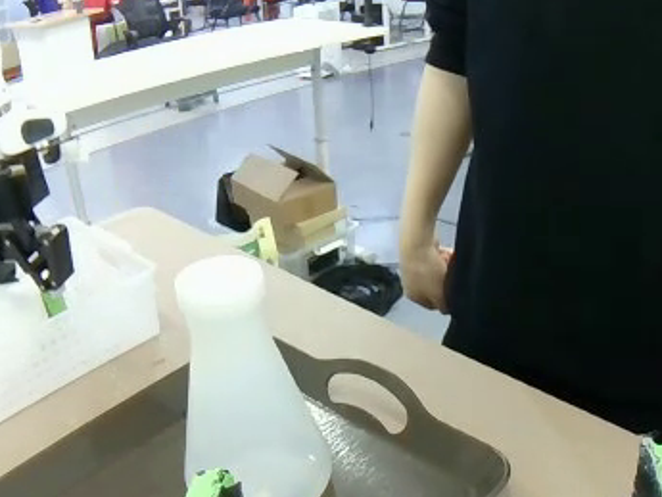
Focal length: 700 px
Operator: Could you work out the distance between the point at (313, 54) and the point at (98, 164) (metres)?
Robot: About 2.41 m
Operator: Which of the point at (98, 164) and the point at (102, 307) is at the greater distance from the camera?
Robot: The point at (98, 164)
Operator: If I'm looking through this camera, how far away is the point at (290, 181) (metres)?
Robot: About 2.46 m
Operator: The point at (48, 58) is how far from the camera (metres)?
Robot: About 4.75 m
